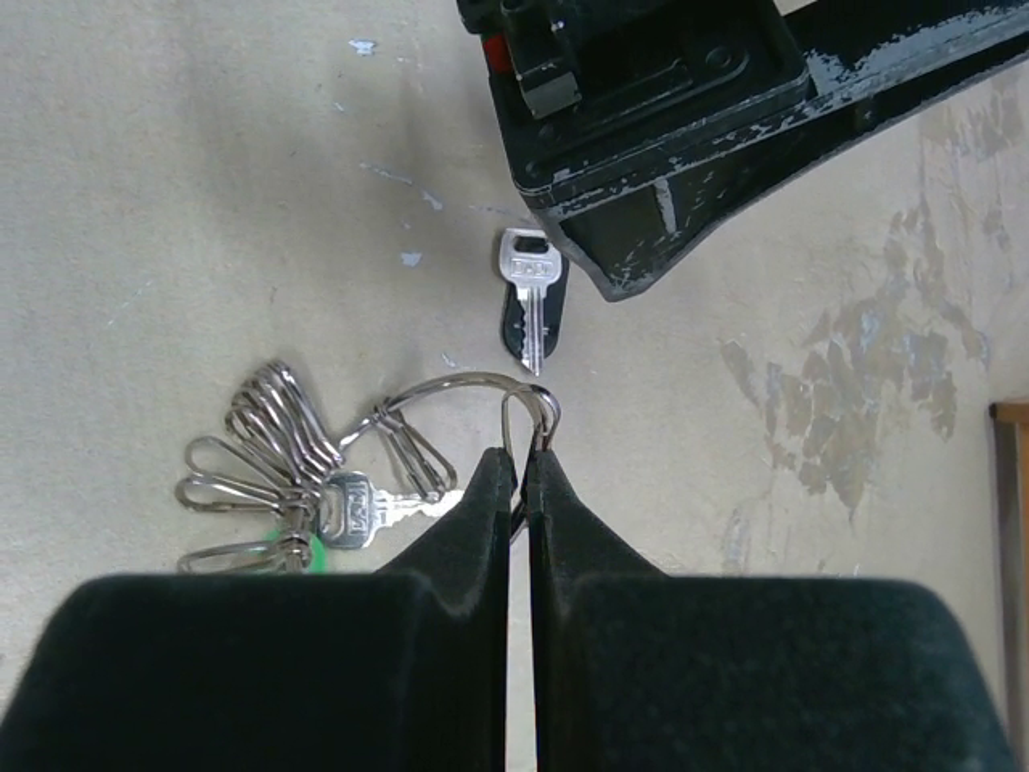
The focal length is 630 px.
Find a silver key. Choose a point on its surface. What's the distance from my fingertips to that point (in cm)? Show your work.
Where the fingertips would meet: at (520, 461), depth: about 15.0 cm
Silver key: at (531, 261), depth: about 23.3 cm
Forward = object depth - fingertip depth = 23.3 - 15.0 = 8.3 cm
Right of the fingertips: about 0.3 cm
Down from the fingertips: about -6.5 cm
Total distance = sqrt(forward^2 + right^2 + down^2) = sqrt(8.3^2 + 0.3^2 + (-6.5)^2) = 10.5 cm
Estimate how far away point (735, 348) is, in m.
0.279
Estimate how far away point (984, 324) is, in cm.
36.3
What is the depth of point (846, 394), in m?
0.310
